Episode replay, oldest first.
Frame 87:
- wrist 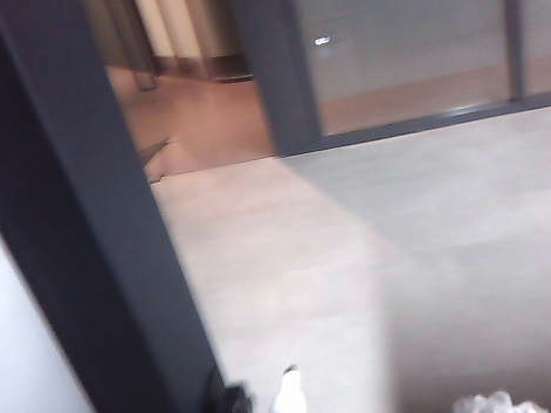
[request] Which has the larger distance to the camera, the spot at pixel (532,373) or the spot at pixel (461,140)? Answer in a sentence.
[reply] Checking the spot at pixel (532,373) against the spot at pixel (461,140), the farther from the camera turns out to be the spot at pixel (461,140).
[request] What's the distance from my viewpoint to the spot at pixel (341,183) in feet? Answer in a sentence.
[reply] Measured from the camera, the spot at pixel (341,183) is 8.4 feet away.
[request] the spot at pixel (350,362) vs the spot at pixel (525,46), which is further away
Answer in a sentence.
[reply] As for the spot at pixel (350,362) and the spot at pixel (525,46), the farther away is the spot at pixel (525,46).
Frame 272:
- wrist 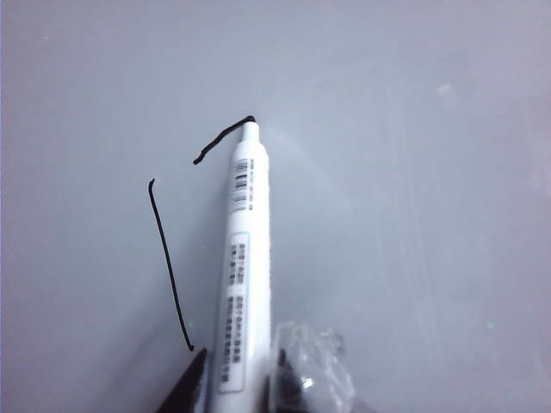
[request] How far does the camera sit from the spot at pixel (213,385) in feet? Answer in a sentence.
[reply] From the viewpoint of this photo, the spot at pixel (213,385) is 0.3 feet away.
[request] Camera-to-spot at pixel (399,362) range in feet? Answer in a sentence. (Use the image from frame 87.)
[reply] The spot at pixel (399,362) has a depth from the camera of 4.7 feet.
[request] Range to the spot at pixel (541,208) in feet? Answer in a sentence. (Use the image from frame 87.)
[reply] Looking through the camera, the spot at pixel (541,208) is about 6.4 feet away.
